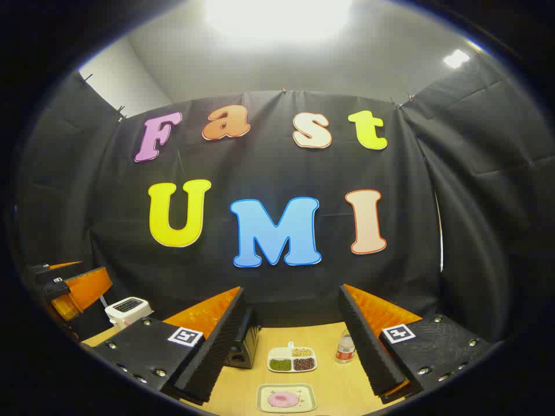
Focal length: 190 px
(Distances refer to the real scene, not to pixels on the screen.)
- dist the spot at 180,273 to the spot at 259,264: 14.1 in
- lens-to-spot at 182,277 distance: 26.4 in
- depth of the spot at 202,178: 28.6 in
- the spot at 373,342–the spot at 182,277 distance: 31.9 in
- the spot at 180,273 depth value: 26.5 in
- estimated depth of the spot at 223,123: 29.9 in
